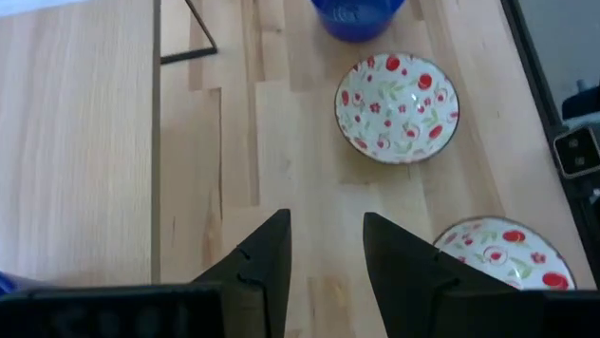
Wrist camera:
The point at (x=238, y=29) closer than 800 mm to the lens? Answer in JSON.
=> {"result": true}
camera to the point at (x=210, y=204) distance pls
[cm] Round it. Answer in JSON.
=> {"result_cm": 35}
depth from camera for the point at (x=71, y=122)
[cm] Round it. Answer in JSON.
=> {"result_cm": 22}
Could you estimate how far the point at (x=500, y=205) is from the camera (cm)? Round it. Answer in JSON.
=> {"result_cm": 32}
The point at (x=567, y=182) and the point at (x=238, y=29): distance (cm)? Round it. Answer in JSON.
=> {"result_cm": 42}
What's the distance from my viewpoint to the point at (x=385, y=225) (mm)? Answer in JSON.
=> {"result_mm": 92}
